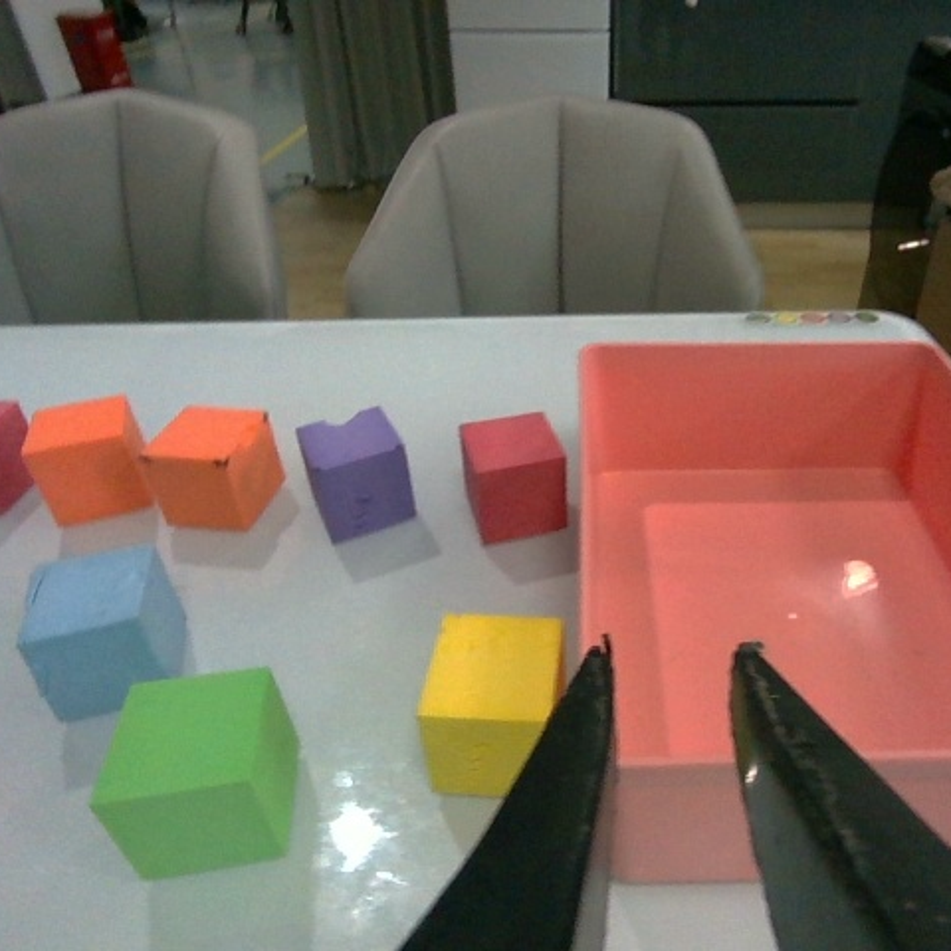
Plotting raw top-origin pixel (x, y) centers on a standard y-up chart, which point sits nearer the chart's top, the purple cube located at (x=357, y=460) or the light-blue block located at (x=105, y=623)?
The light-blue block.

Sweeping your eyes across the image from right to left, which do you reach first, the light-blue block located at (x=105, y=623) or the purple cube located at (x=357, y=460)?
The purple cube.

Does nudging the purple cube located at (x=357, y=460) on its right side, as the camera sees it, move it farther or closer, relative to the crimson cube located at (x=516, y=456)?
Farther.

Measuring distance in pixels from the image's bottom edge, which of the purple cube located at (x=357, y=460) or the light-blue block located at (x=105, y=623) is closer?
The light-blue block.

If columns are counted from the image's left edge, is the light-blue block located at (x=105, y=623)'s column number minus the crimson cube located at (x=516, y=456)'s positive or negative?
Negative.

